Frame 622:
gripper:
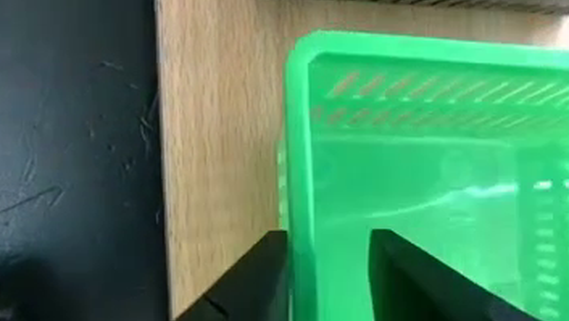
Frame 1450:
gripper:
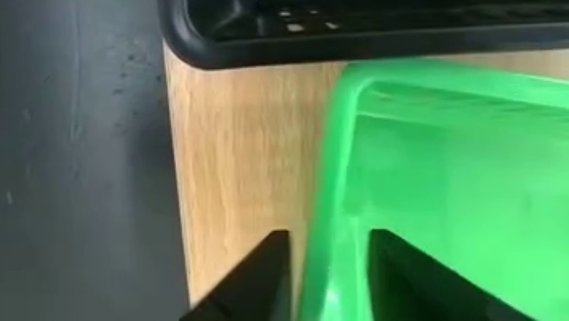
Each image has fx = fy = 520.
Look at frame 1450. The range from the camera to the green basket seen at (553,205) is 16 cm.
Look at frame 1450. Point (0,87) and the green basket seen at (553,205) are 19 cm apart.
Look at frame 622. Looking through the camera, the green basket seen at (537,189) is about 20 cm away.
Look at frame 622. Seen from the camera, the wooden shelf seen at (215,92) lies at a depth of 16 cm.
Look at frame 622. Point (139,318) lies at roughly 19 cm from the camera.
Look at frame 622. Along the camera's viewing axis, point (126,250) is 19 cm out.
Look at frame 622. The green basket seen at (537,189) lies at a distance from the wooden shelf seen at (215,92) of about 13 cm.
